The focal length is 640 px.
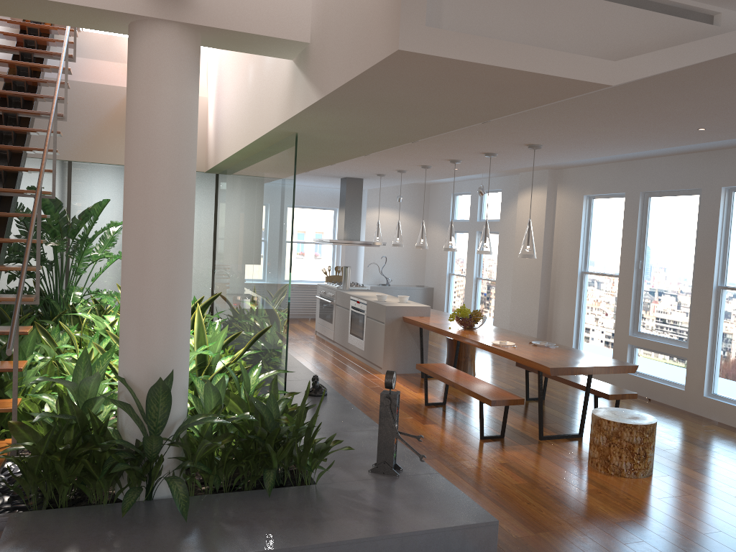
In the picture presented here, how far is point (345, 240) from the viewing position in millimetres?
9557

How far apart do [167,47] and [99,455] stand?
187 centimetres

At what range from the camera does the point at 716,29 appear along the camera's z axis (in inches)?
107

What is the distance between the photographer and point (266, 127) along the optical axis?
4019mm

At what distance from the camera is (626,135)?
486 centimetres

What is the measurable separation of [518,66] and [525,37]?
226mm

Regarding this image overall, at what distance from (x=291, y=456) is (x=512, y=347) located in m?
3.16

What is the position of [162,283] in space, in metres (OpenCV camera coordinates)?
(-0.95, 0.03, 2.96)

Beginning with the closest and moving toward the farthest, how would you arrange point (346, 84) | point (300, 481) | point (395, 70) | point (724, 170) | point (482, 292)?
point (395, 70) < point (346, 84) < point (300, 481) < point (724, 170) < point (482, 292)

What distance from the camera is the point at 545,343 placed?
608 centimetres

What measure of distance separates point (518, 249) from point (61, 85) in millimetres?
6367

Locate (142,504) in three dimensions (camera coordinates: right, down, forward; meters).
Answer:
(-1.04, 1.05, 2.93)

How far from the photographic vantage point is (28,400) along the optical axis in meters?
3.56

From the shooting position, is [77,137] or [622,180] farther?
[622,180]

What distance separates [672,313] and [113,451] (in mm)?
6079

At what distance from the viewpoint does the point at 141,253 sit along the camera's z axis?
2.93m

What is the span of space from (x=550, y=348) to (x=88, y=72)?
5476 millimetres

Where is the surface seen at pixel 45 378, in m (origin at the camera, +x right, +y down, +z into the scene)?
(-1.48, 0.47, 2.93)

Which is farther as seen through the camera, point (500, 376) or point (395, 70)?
point (500, 376)

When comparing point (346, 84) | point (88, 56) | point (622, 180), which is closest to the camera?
point (346, 84)

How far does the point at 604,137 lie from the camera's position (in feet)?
16.4

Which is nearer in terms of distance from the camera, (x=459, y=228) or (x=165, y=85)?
(x=165, y=85)

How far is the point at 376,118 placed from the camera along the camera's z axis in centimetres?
330
